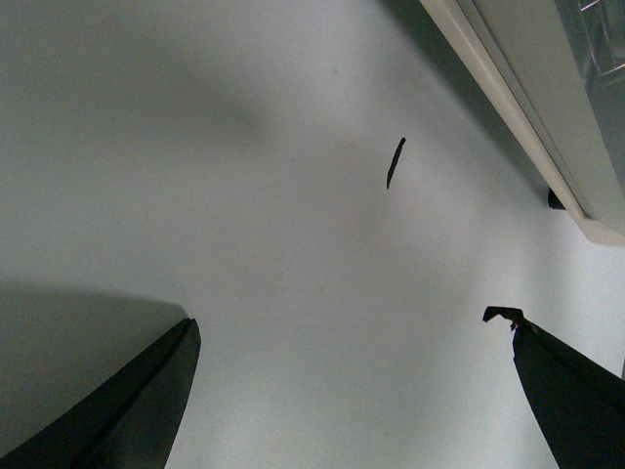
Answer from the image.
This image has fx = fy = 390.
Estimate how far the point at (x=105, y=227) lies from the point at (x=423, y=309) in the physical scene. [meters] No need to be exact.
Approximately 0.14 meters.

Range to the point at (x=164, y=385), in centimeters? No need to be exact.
Approximately 8 centimeters.

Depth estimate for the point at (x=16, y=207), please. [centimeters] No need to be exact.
Approximately 8 centimeters.

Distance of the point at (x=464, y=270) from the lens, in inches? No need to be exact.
Approximately 8 inches.

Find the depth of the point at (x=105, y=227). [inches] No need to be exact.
Approximately 4 inches.

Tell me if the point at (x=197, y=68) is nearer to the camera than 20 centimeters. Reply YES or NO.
YES.

